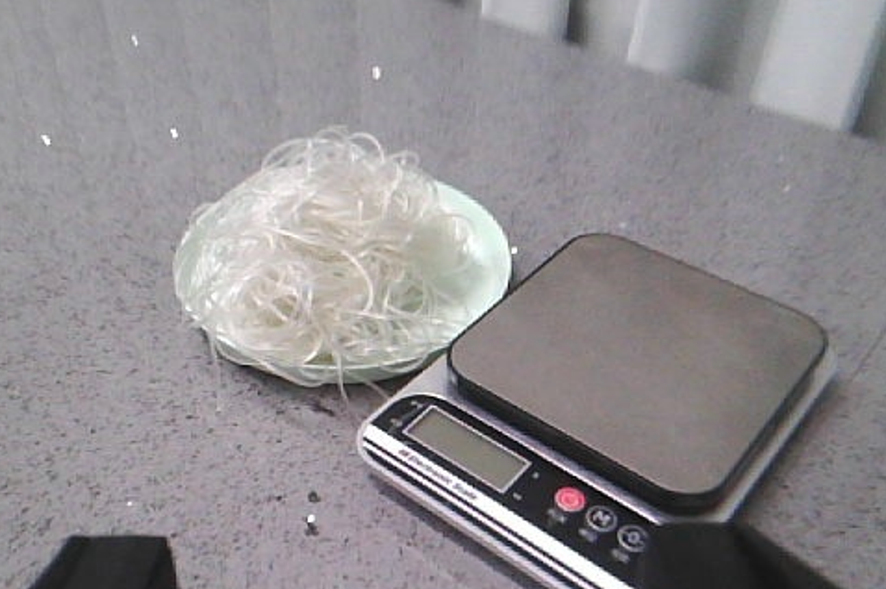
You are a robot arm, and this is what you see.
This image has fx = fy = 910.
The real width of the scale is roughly 14.1 cm.
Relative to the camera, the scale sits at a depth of 40.8 cm.
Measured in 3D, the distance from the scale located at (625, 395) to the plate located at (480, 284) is 12.0 cm.
